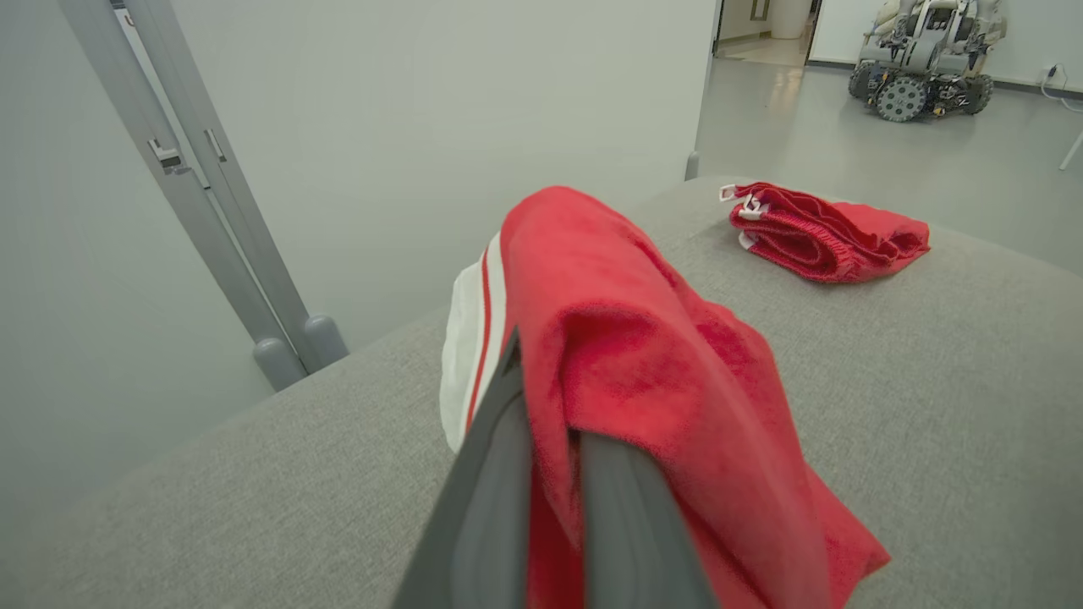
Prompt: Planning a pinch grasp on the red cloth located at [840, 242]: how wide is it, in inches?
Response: My estimate is 2.7 inches.

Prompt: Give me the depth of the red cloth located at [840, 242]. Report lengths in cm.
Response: 33.9 centimetres, roughly.

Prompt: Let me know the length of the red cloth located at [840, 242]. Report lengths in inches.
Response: I'd say 6.8 inches.

